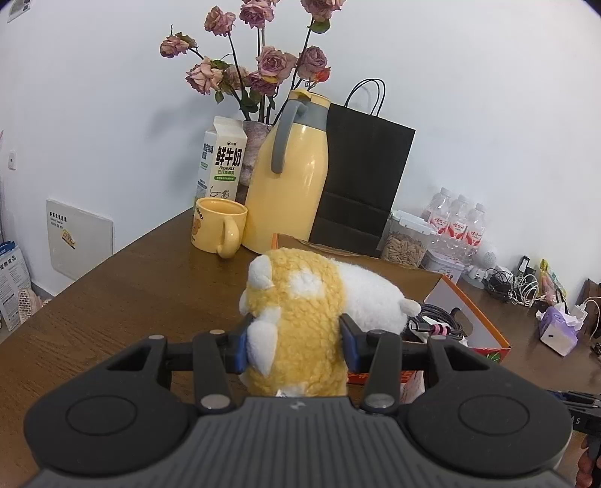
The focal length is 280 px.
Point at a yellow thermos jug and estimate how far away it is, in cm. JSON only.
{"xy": [291, 166], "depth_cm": 46.0}
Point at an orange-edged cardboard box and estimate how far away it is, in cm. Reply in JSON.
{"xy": [420, 285], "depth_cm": 48.8}
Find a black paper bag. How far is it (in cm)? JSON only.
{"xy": [368, 148], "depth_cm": 57.5}
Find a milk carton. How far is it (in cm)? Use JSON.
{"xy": [224, 146], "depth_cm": 52.8}
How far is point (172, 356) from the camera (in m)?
0.092
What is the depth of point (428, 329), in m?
0.310
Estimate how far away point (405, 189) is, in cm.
70.1
